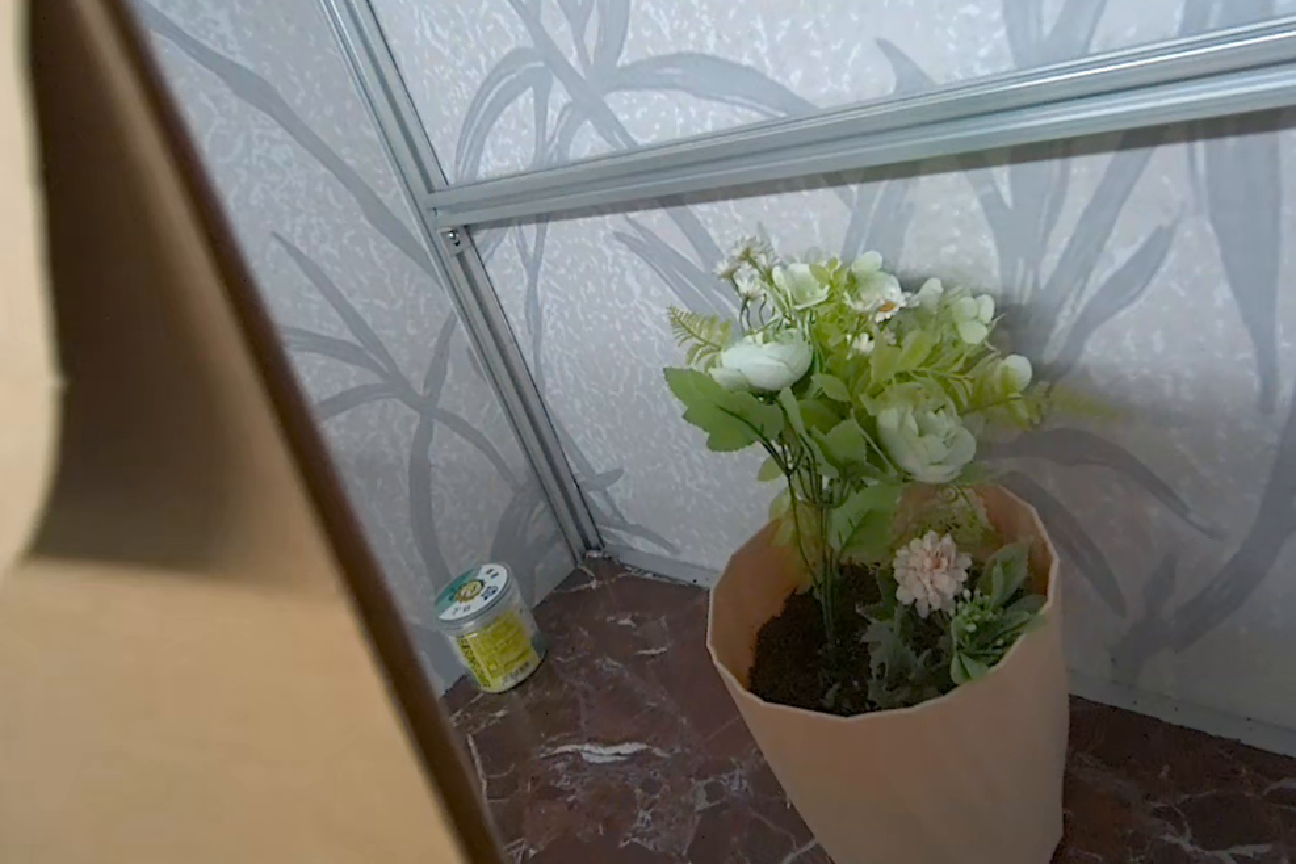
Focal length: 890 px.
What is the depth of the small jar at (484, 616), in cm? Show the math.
Physical size ≈ 11.4 cm
Edges: (460, 572), (521, 683)
Apparent size = sqrt((521 - 460)^2 + (683 - 572)^2) = 127 px
Distance from the camera = focal length * physical size / apparent size = 890 * 11.4 / 127 = 79.9 cm
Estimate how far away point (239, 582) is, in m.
0.074
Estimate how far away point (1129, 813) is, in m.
0.536
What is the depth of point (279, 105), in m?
0.792
